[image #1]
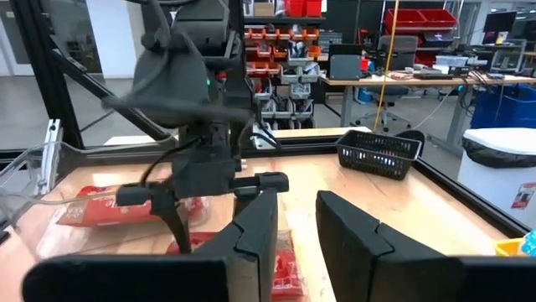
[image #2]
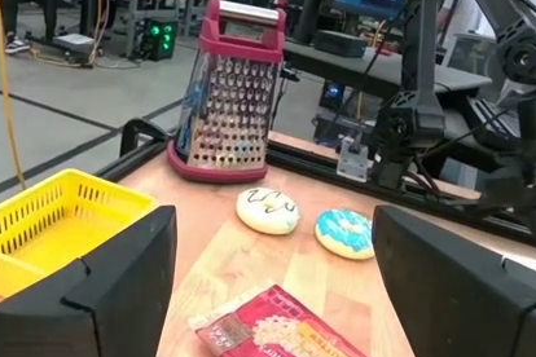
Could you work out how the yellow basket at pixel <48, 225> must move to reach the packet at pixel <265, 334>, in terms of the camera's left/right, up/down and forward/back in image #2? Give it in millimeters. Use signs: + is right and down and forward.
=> (219, 76, -81)
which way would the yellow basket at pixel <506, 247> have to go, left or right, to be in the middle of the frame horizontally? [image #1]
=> left
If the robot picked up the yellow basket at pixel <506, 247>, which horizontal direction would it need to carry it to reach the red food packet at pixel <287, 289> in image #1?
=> left
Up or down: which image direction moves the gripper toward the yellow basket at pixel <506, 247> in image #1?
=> down
